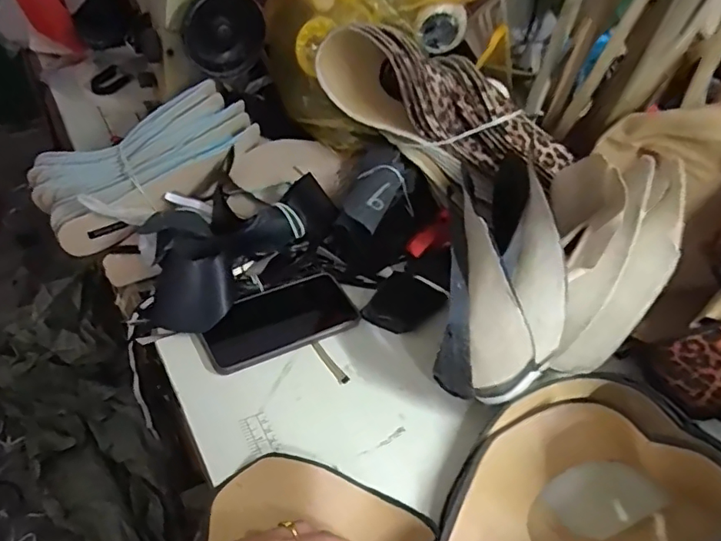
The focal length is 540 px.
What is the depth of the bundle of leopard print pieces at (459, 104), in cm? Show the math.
Edges: (318, 49), (573, 161)
True size ≈ 30.5 cm
Size in pixels = √((573 - 318)² + (161 - 49)²) = 279 px
Distance from the camera = focal length · true size / size in pixels = 540 · 30.5 / 279 = 59.0 cm
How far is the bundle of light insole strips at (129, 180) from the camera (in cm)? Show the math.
Edges: (49, 217), (244, 103)
True size ≈ 27.1 cm
Size in pixels = √((244 - 49)² + (217 - 103)²) = 226 px
Distance from the camera = focal length · true size / size in pixels = 540 · 27.1 / 226 = 64.8 cm
